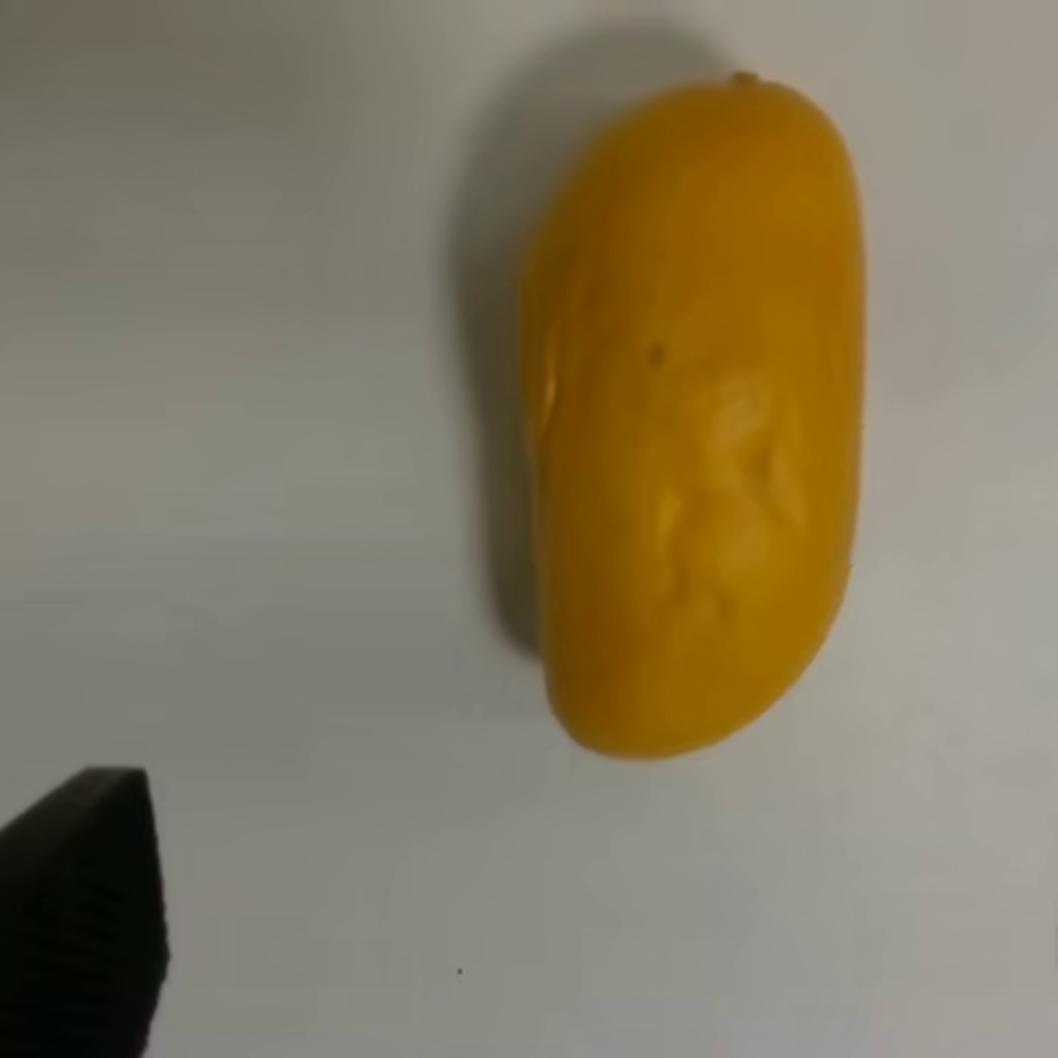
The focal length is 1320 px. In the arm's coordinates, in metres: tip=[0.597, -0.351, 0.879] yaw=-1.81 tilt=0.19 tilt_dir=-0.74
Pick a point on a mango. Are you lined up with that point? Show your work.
Mango: pixel (697, 411)
Going straight down, the gripper lands at: (549, 568)
Error right in the image ≈ 0.023 m
Error up in the image ≈ 0.028 m
Image right, in the arm's axes = (cos(yaw), sin(yaw)) = (cos(-1.81), sin(-1.81)) = (-0.237, -0.972)
Image up, in the arm's axes = (-sin(yaw), cos(yaw)) = (0.972, -0.237)
Move = error right × image right + error up × image up = 0.023 × (-0.237, -0.972) + 0.028 × (0.972, -0.237) = (0.022, -0.029) m
Target = tip + move = (0.597, -0.351) + (0.022, -0.029) = (0.619, -0.380) m
Distance to move = √(0.022² + (-0.029)²) = 0.036 m
Lined up (within 0.02 m)? 0.036 ≥ 0.02, so no
